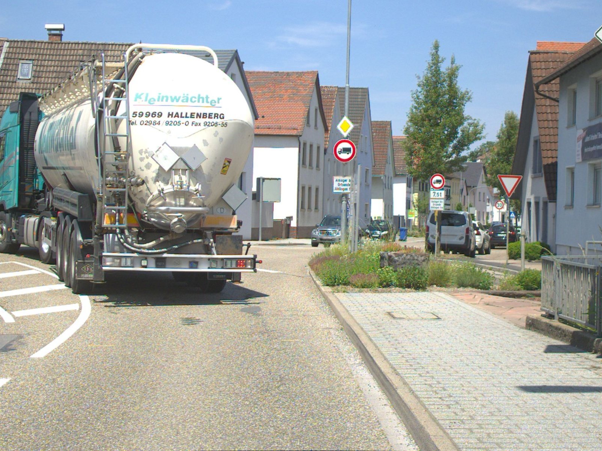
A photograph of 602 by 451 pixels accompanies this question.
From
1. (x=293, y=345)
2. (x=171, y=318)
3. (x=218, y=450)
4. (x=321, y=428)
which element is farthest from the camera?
(x=171, y=318)

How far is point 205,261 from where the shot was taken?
1848 cm

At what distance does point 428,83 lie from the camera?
51.2 m

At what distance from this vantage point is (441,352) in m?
12.4

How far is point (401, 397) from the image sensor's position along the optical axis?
32.4 feet

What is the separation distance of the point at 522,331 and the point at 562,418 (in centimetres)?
631

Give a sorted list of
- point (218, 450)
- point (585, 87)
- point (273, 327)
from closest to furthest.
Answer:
point (218, 450)
point (273, 327)
point (585, 87)

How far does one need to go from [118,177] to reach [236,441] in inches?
418

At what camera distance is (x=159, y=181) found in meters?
18.5

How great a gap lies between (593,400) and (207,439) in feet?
9.52

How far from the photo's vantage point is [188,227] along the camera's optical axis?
60.3 feet

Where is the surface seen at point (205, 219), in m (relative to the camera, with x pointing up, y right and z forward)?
(0.09, -1.37, 18.60)

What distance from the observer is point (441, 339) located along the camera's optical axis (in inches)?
535

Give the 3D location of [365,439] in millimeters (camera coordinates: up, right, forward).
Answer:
(-1389, 425, 8446)

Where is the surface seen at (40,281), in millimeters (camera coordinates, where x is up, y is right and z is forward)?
(-1017, -4749, 23444)

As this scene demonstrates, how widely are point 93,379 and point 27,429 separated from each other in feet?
8.48

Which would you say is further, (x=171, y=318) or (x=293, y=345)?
(x=171, y=318)

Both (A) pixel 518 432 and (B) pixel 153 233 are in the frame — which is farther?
(B) pixel 153 233

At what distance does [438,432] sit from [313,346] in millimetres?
5755

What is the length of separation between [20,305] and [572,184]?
27597 millimetres

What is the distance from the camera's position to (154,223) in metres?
18.9

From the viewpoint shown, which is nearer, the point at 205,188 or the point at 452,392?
the point at 452,392

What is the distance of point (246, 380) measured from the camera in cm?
1135
